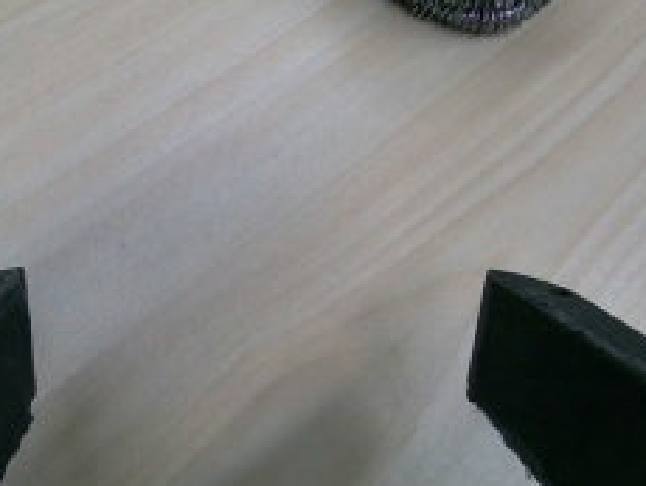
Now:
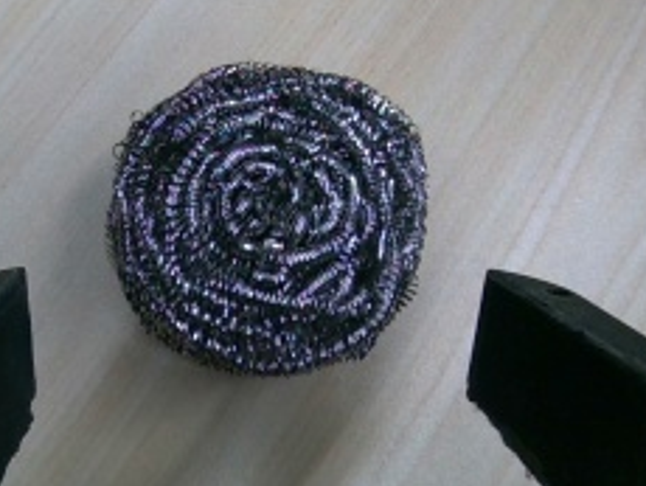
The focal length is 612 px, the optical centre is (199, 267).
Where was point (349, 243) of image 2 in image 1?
out of view
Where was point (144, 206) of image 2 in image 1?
out of view
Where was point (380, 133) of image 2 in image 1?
out of view
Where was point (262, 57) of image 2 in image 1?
out of view
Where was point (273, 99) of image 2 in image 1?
out of view
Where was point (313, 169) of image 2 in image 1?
out of view
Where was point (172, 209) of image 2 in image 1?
out of view
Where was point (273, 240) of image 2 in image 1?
out of view
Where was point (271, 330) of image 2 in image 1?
out of view
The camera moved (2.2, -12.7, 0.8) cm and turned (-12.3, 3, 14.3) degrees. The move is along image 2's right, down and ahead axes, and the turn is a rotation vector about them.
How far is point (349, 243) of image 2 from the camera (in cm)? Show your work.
Same point in image 1: out of view, so can't triangulate
Estimated depth ≈ 9.9 cm
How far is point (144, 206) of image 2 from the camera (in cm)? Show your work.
Same point in image 1: out of view, so can't triangulate
Estimated depth ≈ 10.3 cm
